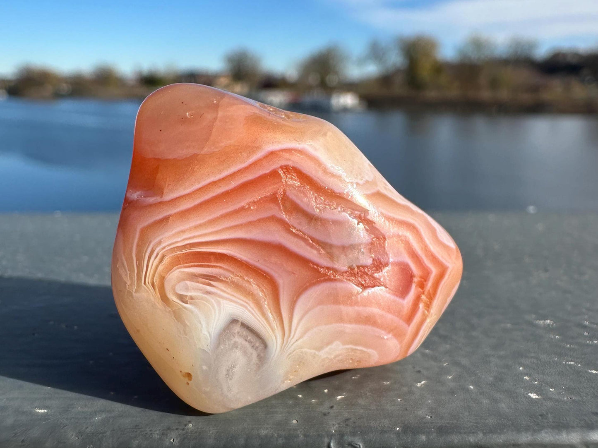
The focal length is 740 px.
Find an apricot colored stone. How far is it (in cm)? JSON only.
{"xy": [267, 251], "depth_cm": 9.6}
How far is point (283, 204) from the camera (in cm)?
9.7
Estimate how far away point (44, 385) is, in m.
0.100
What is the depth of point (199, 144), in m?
0.096
